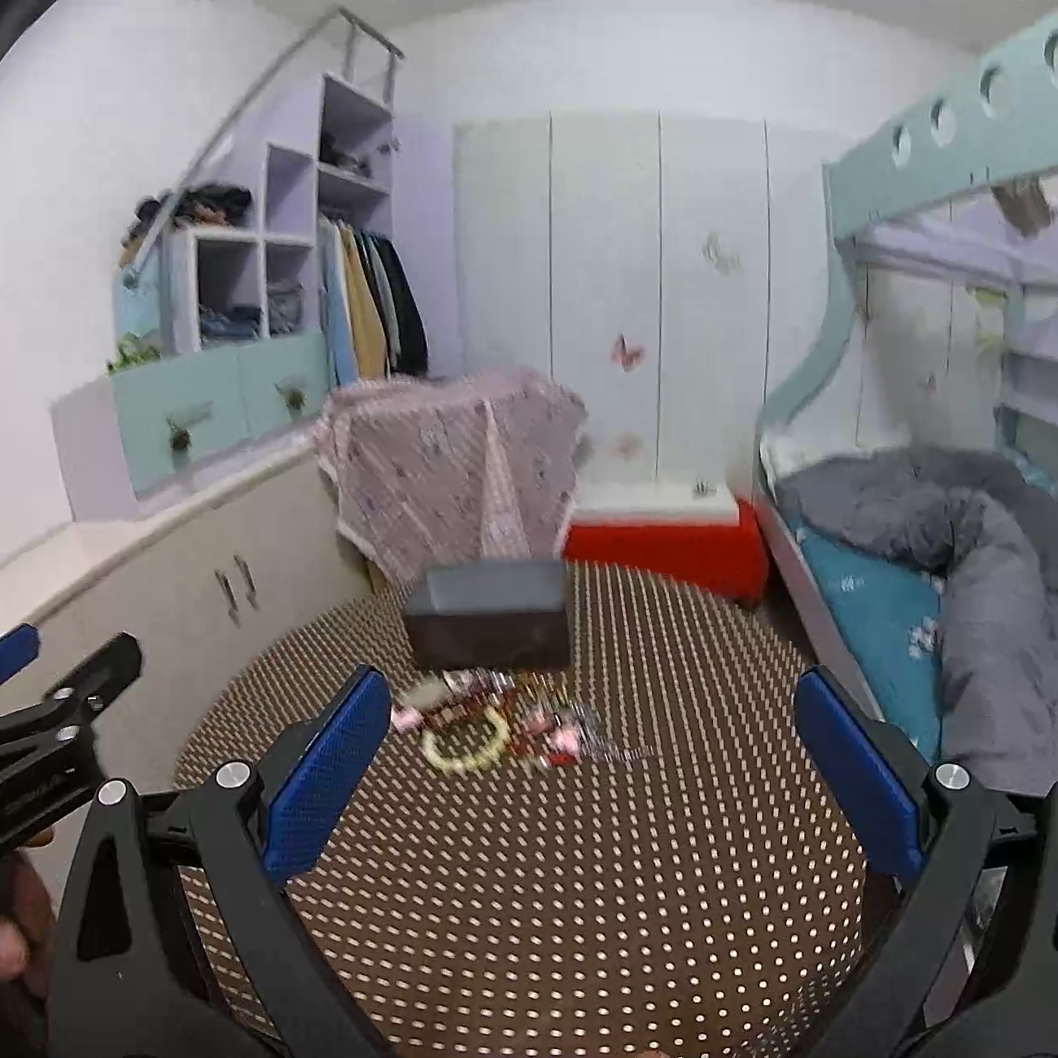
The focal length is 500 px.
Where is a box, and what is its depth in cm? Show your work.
Pixel: (491, 623)
Edge pixels: (402, 616), (570, 614)
Span in pixels = sqrt((570 - 402)^2 + (616 - 614)^2) = 168 px
True span ≈ 14.2 cm
Distance = focal length * true span / span in pixels = 500 * 14.2 / 168 = 42.3 cm
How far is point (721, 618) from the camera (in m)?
0.491
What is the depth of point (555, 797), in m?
0.301
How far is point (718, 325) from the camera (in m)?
1.648
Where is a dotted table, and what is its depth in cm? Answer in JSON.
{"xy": [576, 880], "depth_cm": 24.1}
